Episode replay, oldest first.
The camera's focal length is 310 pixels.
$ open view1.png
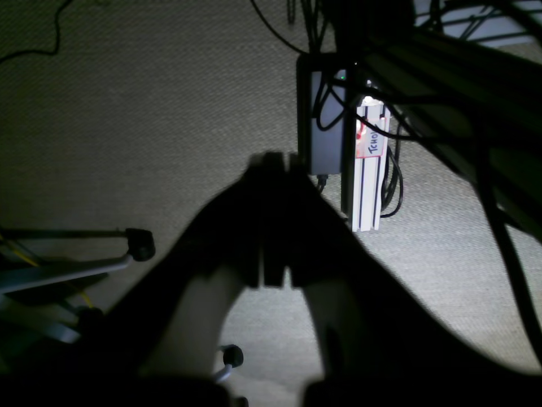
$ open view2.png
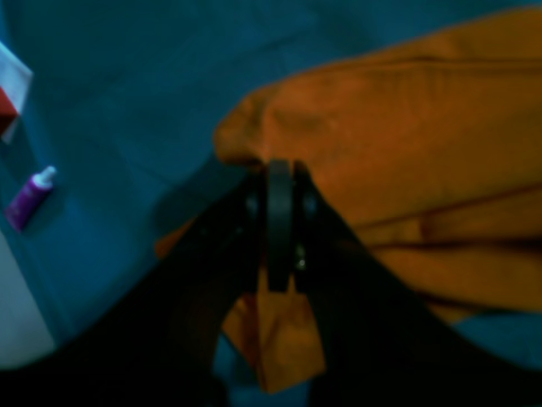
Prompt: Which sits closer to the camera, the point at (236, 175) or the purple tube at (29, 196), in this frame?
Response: The point at (236, 175)

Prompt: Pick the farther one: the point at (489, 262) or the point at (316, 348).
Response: The point at (316, 348)

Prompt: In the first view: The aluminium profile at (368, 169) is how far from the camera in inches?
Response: 24.7 in

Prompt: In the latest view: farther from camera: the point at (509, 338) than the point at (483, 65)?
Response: Yes

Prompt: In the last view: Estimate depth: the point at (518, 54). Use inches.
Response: 5.3 in

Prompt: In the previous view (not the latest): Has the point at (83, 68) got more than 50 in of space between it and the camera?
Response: No

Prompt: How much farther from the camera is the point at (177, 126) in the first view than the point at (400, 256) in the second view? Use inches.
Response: 19.5 in

